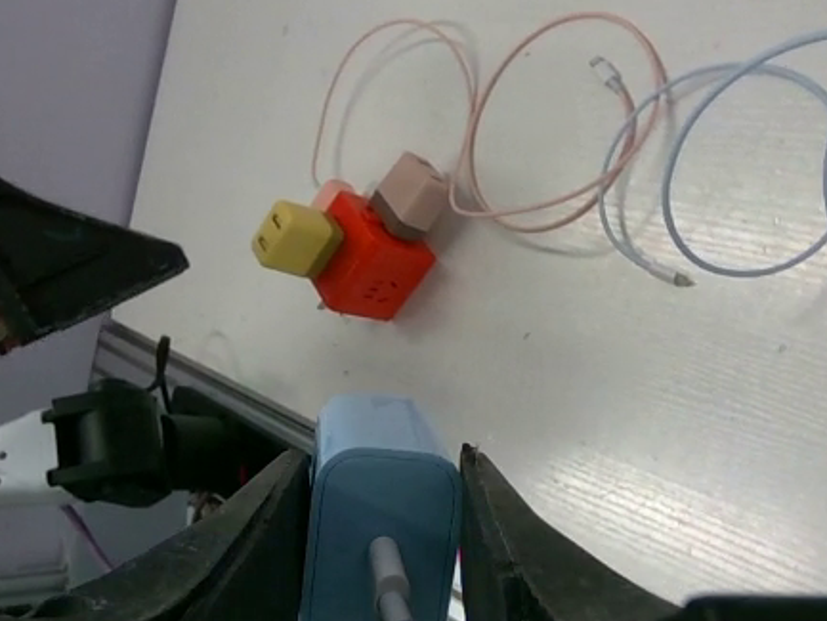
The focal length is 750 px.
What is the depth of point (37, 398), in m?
0.82
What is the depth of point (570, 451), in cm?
42.8
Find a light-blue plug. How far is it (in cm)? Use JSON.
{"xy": [386, 482], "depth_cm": 13.5}
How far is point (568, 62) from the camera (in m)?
0.45
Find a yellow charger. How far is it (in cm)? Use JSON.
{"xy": [298, 239], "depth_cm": 46.6}
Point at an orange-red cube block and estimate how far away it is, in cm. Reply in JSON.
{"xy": [375, 272], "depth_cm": 48.5}
